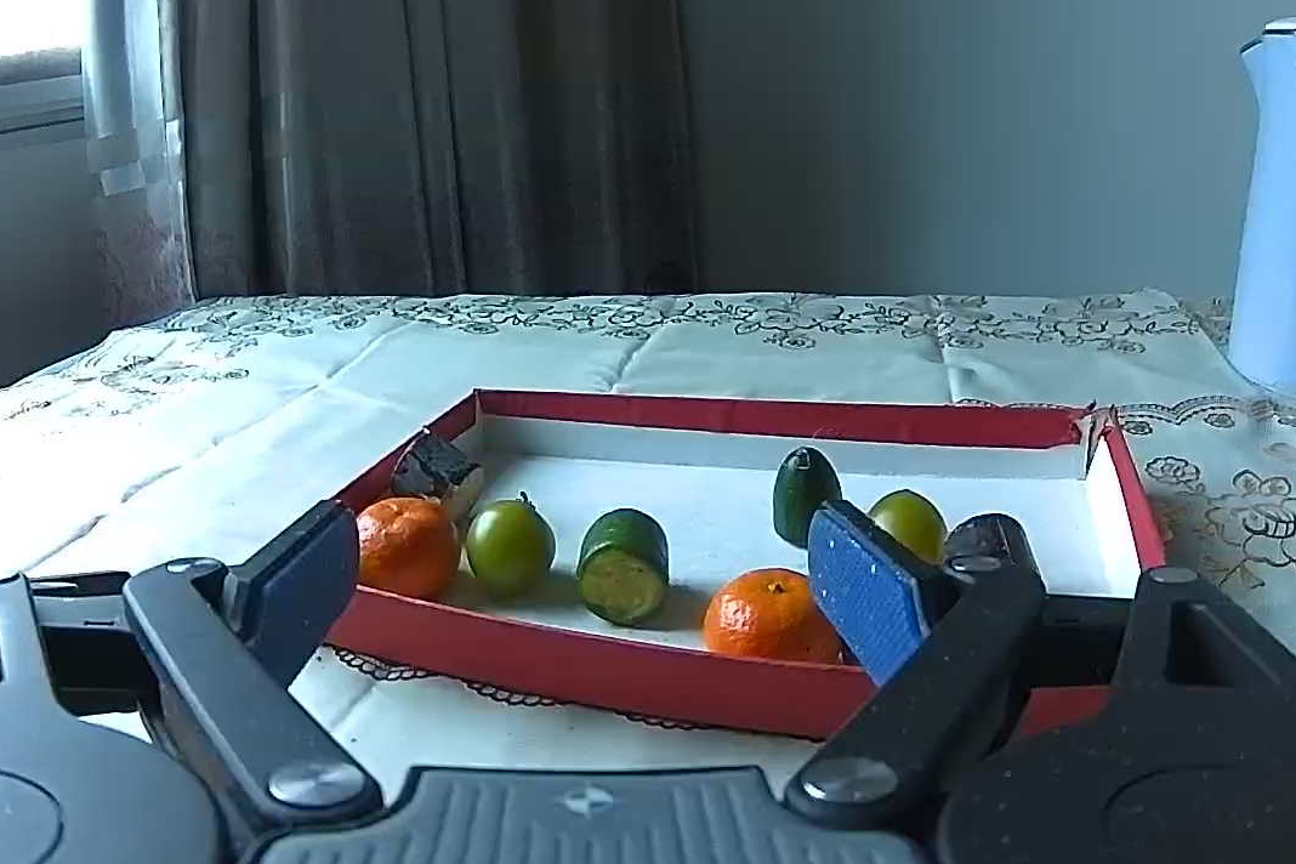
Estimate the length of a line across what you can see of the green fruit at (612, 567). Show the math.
Real size ≈ 3.2 cm
Edge pixels: (578, 567), (668, 567)
Apparent size = 668 − 578 = 90 px
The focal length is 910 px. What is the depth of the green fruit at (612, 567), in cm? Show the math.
Depth = focal length × real size / apparent size = 910 × 3.2 / 90 = 32.4 cm
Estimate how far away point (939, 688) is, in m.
0.068
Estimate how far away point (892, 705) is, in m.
0.066
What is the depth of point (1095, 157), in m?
1.076
